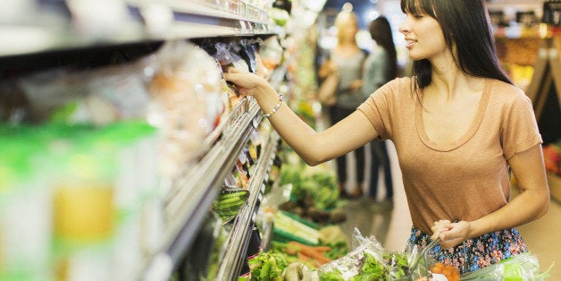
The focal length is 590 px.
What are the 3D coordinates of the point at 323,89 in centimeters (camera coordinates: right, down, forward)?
(50, -59, 684)

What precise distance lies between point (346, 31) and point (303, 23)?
2864 millimetres

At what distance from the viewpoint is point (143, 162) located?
87 centimetres

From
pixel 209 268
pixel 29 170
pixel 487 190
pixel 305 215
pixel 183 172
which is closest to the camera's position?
pixel 29 170

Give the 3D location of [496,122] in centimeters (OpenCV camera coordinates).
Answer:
(79, -7, 216)

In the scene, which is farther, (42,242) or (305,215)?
(305,215)

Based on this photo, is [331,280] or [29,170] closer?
[29,170]

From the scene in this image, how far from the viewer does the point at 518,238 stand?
7.59 feet

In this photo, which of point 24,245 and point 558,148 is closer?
point 24,245

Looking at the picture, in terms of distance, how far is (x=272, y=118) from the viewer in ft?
7.43

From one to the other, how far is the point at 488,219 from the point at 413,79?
634 millimetres

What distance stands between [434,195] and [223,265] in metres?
0.97

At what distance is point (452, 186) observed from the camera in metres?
2.22

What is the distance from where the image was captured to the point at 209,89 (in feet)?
4.56

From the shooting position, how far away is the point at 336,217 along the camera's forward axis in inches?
200

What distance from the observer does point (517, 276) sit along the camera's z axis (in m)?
2.00

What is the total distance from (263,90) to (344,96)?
431 centimetres

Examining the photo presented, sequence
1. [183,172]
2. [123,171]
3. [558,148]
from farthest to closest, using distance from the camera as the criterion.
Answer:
[558,148], [183,172], [123,171]

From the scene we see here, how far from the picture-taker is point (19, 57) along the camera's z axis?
4.10 ft

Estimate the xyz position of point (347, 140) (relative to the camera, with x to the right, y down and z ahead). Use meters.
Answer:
(0.27, 0.00, 2.39)

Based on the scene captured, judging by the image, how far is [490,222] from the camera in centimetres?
215

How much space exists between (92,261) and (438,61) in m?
1.81

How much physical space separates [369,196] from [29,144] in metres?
5.84
